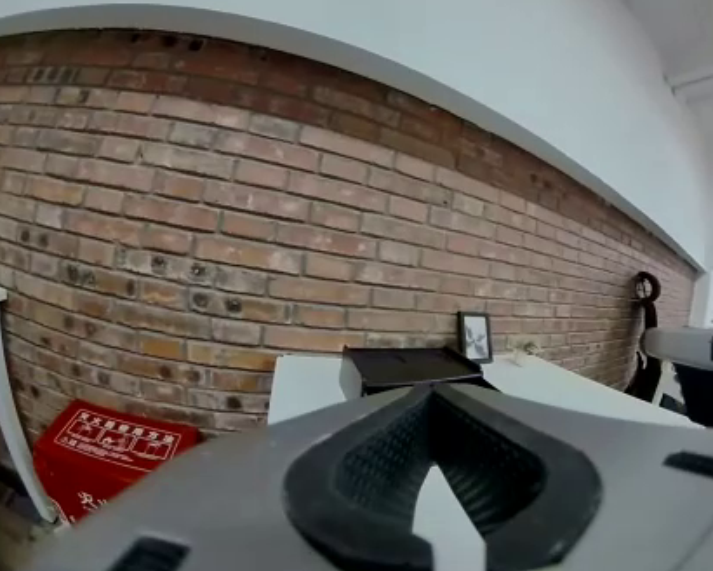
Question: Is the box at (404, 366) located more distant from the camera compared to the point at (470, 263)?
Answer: No

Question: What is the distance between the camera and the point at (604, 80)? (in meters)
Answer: 0.56

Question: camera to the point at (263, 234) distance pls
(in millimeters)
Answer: 584

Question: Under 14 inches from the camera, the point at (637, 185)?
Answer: No

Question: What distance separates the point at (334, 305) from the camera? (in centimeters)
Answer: 64

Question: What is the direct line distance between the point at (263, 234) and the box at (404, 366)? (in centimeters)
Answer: 41

